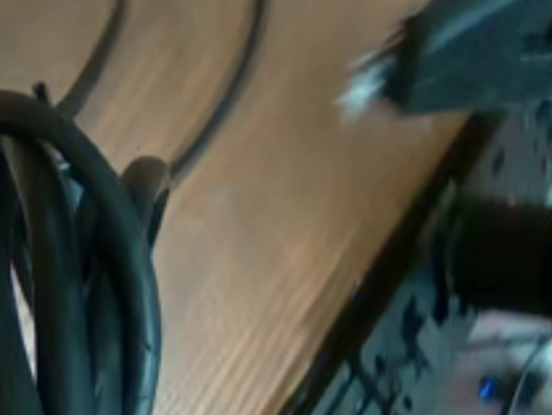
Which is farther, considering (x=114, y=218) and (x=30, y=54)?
(x=30, y=54)

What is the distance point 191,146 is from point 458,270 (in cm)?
16.6

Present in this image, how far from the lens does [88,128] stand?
35.9cm

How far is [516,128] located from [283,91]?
0.592 feet

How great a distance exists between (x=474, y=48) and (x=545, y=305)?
13.94 inches

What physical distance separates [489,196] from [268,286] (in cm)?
14.8

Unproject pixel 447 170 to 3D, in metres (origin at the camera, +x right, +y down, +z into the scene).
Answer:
(0.096, -0.021, 0.533)

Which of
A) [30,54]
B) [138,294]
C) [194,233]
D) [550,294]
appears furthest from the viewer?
[550,294]

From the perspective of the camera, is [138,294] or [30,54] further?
[30,54]

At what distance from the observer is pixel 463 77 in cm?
10.9

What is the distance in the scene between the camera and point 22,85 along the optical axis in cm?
33.5

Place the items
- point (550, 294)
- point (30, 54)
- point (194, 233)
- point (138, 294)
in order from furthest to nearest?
point (550, 294)
point (194, 233)
point (30, 54)
point (138, 294)

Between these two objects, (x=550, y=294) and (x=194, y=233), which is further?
(x=550, y=294)

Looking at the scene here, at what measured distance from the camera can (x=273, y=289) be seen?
444 millimetres

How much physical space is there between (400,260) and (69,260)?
424 mm

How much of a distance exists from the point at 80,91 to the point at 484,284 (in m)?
0.234

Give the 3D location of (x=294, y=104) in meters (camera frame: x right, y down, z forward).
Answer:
(0.007, -0.052, 0.448)

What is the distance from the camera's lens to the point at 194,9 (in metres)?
0.397

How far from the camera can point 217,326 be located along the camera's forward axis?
1.370 feet

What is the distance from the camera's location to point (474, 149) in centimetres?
53.9

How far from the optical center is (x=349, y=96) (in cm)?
47.7

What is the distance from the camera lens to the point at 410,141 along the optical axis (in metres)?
0.517

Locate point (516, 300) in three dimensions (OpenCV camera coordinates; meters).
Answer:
(0.114, 0.046, 0.452)
